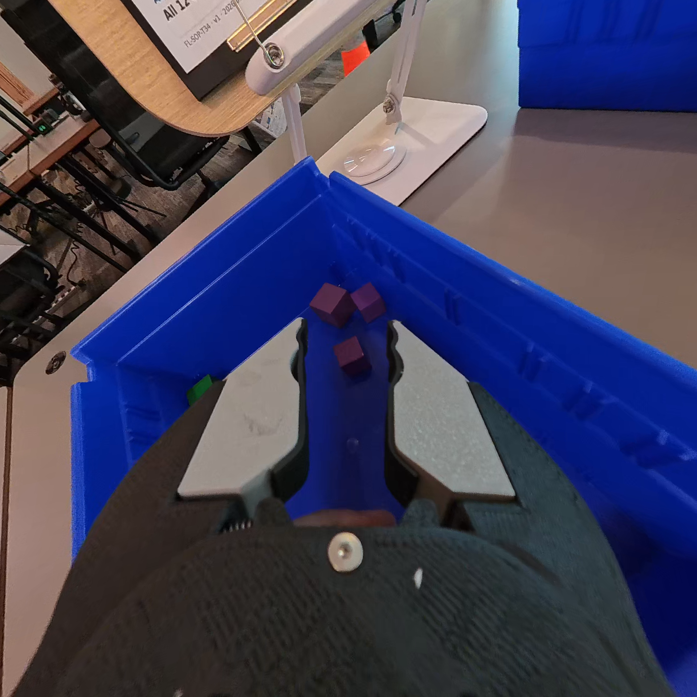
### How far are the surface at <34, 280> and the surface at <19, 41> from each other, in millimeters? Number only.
3496

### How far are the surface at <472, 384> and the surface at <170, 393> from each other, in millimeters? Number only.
239

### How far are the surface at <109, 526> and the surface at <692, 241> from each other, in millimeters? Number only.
314

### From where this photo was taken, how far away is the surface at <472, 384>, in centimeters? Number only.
9.2

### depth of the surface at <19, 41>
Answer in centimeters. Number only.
283.5

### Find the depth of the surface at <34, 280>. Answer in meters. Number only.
1.367

